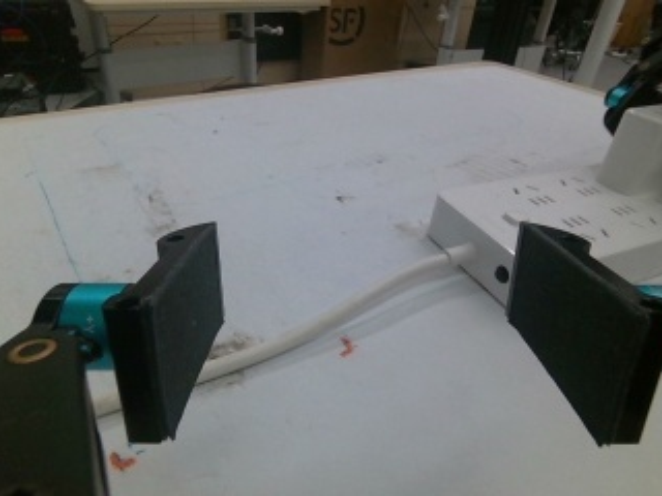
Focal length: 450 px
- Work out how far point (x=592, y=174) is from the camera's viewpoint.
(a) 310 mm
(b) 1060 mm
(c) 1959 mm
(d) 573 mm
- (a)
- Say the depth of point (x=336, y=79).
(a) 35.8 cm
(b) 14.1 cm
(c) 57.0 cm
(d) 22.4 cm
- (c)
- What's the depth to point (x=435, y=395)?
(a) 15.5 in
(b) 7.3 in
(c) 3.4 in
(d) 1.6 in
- (b)
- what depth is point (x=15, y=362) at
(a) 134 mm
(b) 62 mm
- (b)
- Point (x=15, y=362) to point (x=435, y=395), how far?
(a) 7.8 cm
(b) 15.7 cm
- (b)
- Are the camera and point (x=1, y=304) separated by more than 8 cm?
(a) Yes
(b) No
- (a)
